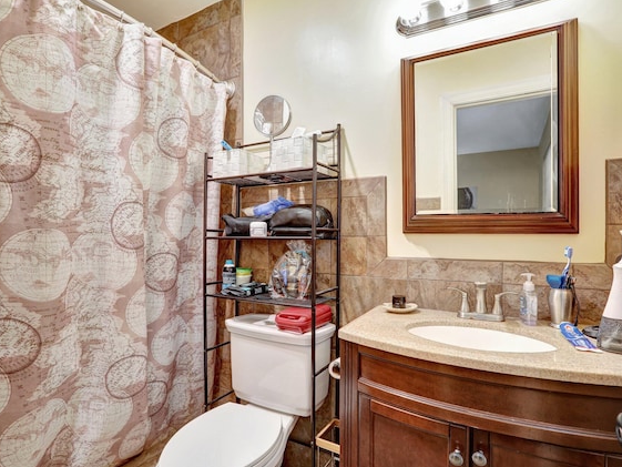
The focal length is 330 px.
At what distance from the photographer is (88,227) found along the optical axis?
1.30m

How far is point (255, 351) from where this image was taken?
57.7 inches

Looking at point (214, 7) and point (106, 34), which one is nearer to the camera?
point (106, 34)

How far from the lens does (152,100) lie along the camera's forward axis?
4.94 ft

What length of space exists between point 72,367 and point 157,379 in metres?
0.43

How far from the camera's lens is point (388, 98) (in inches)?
57.8

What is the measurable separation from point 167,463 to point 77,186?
102 centimetres

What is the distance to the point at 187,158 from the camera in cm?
170

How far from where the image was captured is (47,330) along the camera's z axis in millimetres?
1138

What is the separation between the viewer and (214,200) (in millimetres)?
1801

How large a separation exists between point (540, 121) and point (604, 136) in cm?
20

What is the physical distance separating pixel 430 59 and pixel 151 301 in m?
1.62

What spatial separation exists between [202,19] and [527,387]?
2390 mm

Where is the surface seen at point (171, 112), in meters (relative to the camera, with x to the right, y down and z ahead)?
(-0.69, -0.59, 1.62)

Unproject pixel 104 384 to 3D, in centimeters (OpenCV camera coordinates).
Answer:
(-84, 61, 133)

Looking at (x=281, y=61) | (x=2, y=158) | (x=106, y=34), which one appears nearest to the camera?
(x=2, y=158)

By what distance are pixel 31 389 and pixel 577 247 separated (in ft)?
6.38

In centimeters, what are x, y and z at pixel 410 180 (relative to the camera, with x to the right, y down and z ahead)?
(42, -23, 142)

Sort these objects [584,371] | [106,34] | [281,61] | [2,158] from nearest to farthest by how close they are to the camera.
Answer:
[584,371] → [2,158] → [106,34] → [281,61]

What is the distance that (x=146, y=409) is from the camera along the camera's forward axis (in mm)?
1454

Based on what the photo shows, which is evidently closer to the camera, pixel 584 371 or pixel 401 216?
pixel 584 371

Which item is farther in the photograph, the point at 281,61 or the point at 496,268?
the point at 281,61

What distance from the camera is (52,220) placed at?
1163mm
